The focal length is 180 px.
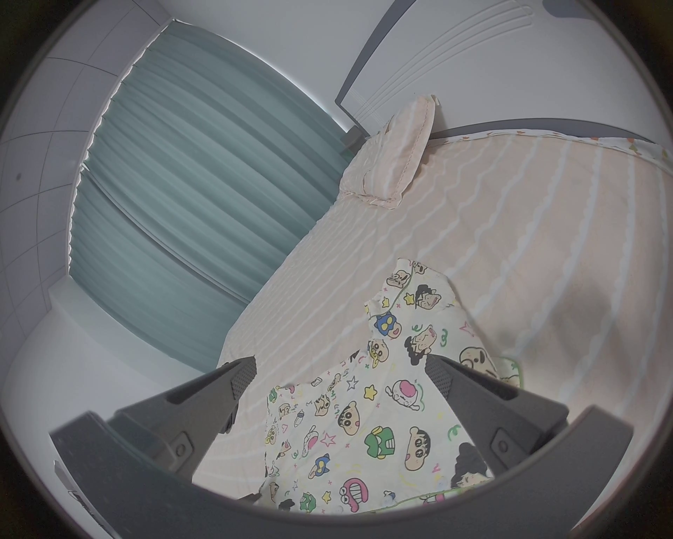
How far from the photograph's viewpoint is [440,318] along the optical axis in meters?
0.201

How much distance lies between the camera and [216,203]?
125.2cm

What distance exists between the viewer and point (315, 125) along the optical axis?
1195 millimetres

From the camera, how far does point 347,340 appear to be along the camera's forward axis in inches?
14.18

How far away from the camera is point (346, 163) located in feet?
4.541

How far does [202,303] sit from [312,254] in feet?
5.022

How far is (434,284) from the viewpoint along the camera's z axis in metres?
0.262

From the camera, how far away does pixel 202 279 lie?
4.893 feet

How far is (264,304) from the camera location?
1.026m

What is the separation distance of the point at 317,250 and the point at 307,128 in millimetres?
1084

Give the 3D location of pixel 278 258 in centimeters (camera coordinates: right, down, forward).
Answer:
(-51.1, -9.9, 157.3)

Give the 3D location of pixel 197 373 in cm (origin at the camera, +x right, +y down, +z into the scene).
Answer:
(-193.5, 145.3, 193.7)

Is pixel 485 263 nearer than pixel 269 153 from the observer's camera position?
Yes

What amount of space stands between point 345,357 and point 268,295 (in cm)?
86.2

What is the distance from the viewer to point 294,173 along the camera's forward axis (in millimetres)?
1311

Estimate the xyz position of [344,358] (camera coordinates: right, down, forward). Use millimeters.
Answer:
(17, 174, 336)

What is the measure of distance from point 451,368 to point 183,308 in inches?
91.06

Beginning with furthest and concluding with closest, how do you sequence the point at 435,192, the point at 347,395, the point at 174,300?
the point at 174,300 > the point at 435,192 > the point at 347,395

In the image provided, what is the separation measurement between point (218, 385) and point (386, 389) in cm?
24.1

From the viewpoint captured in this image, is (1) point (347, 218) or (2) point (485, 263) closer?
(2) point (485, 263)

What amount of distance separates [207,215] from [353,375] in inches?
62.84

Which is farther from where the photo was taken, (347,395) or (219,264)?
(219,264)

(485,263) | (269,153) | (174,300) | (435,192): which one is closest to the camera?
(485,263)
